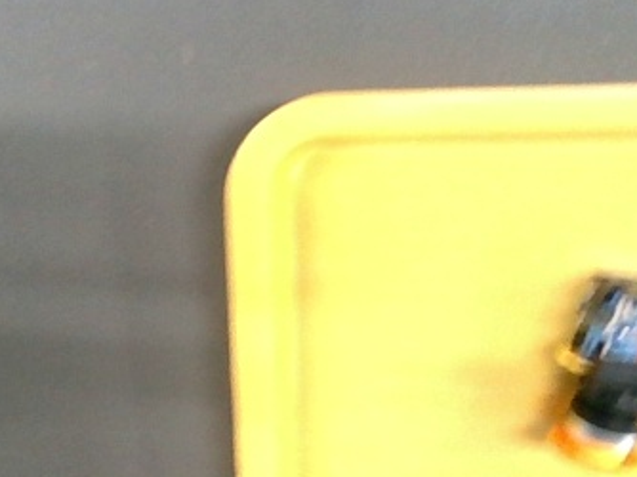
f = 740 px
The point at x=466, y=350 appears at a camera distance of 33cm.
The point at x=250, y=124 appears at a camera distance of 30cm.
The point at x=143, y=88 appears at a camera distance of 29cm.
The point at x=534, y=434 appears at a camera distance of 34cm.
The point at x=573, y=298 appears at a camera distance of 32cm.
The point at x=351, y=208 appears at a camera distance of 31cm.
